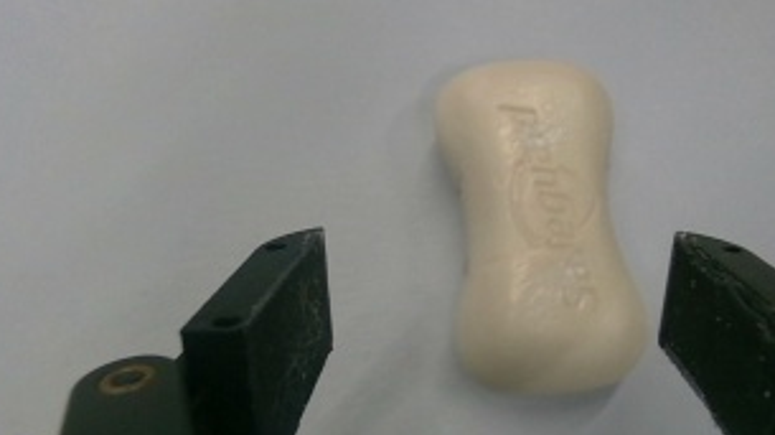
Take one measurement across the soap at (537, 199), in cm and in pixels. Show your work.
True size ≈ 9.1 cm
Edges: (525, 61), (556, 393)
Size in pixels = √((556 − 525)² + (393 − 61)²) = 333 px
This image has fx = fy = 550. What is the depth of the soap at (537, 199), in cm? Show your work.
Distance from the camera = focal length × true size ÷ size in pixels = 550 × 9.1 ÷ 333 = 15.0 cm
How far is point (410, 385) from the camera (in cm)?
16.0
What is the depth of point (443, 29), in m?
0.184
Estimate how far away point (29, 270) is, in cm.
15.9
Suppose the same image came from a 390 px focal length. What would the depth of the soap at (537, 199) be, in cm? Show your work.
Distance from the camera = focal length × true size ÷ size in pixels = 390 × 9.1 ÷ 333 = 10.7 cm
